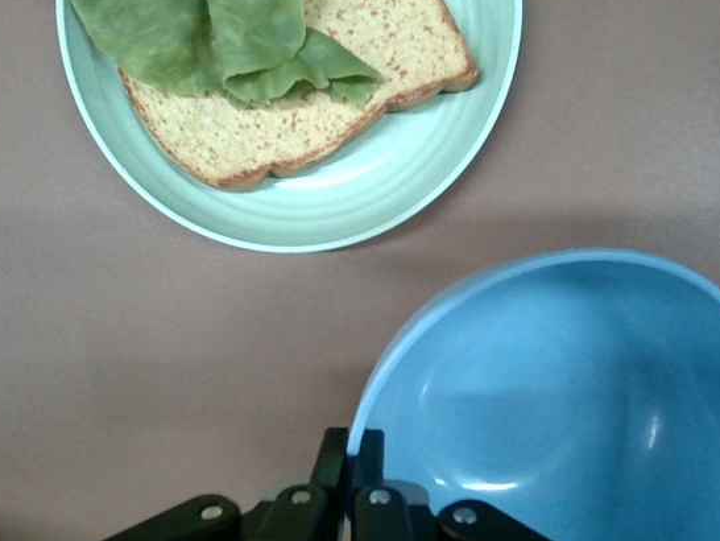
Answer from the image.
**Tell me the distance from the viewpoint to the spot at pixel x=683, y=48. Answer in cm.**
around 22.9 cm

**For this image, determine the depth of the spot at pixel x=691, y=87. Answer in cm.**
around 23.0 cm

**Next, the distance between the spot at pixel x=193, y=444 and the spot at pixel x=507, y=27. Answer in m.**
around 0.256 m

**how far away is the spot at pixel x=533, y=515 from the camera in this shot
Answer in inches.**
around 7.6 in

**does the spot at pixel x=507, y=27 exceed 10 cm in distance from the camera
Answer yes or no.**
yes

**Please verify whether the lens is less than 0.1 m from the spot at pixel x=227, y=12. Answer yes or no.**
no

